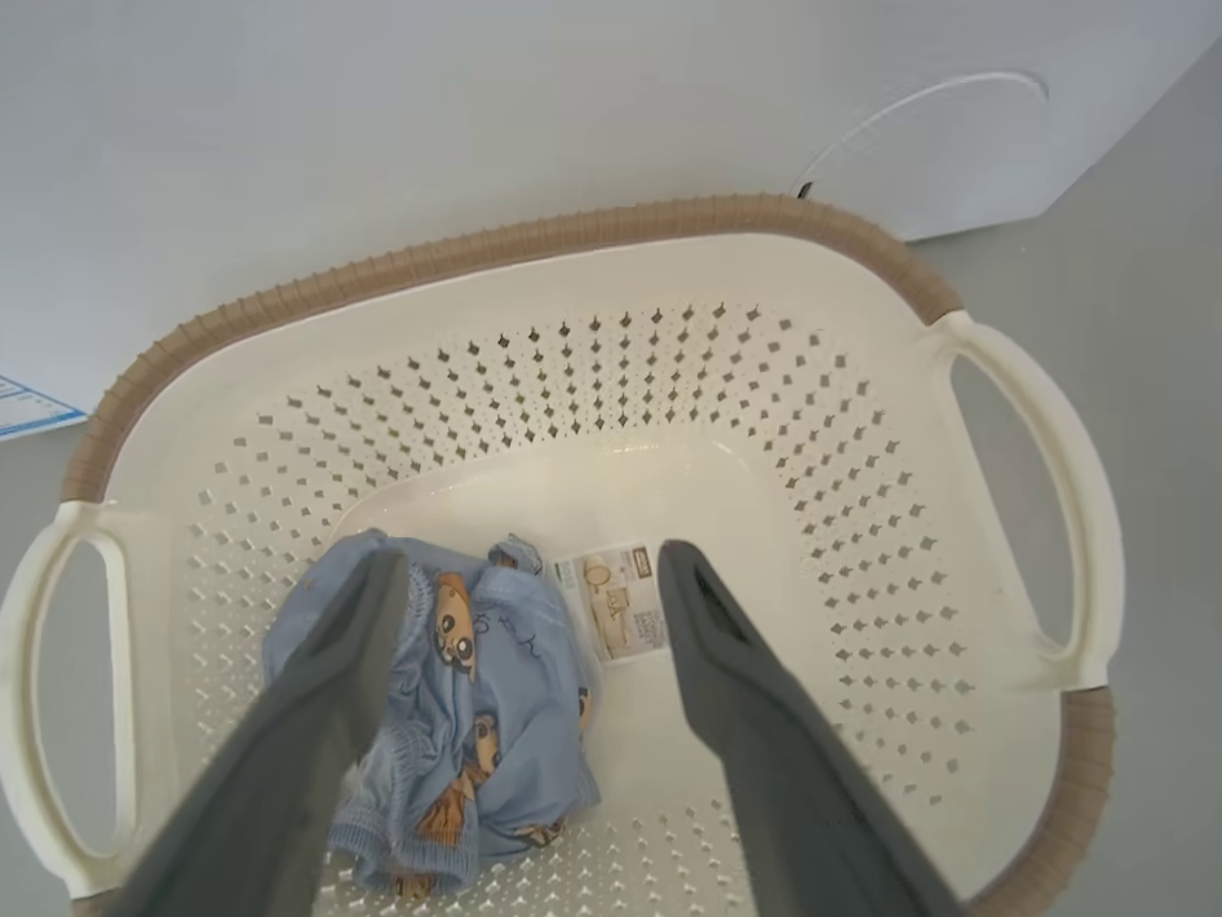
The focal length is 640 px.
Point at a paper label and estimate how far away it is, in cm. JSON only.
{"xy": [607, 579], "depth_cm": 30.2}
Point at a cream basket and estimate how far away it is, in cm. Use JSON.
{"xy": [584, 382], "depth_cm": 27.6}
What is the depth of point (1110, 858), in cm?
25.1
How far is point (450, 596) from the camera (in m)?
0.250
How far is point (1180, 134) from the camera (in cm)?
35.9
